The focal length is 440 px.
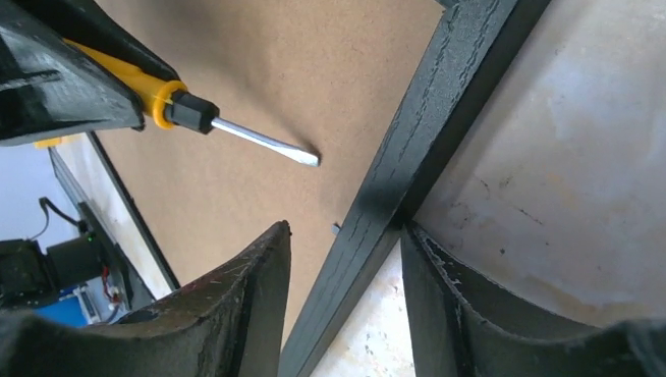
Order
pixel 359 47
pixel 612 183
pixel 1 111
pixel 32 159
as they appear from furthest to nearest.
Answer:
pixel 32 159, pixel 1 111, pixel 359 47, pixel 612 183

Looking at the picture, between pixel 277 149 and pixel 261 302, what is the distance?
0.091 m

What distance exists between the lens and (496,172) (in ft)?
0.383

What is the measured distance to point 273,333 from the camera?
0.114 meters

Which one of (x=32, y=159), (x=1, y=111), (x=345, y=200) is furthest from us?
(x=32, y=159)

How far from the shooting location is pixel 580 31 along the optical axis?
0.294 ft

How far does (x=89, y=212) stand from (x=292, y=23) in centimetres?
61.8

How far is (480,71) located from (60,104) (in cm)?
16.6

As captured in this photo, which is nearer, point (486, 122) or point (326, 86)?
point (486, 122)

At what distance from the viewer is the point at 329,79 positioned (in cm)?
15.8

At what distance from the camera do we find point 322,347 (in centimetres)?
22.1

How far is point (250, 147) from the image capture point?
0.220m

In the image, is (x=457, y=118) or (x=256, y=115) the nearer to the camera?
(x=457, y=118)

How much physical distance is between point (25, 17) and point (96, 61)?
0.087 ft

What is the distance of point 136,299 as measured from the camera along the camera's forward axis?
0.582m

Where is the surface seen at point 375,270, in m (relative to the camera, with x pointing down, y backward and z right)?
(0.031, -0.170, 0.017)

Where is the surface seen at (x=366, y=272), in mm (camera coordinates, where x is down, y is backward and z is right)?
(32, -168, 13)

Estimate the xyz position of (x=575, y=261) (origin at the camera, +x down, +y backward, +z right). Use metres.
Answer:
(0.018, -0.107, 0.061)

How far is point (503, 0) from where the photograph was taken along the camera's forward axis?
0.092 m

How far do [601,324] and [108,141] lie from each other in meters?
0.465

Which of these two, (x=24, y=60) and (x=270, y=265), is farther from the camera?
(x=24, y=60)

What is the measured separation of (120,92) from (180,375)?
0.455ft

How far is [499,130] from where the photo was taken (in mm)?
112
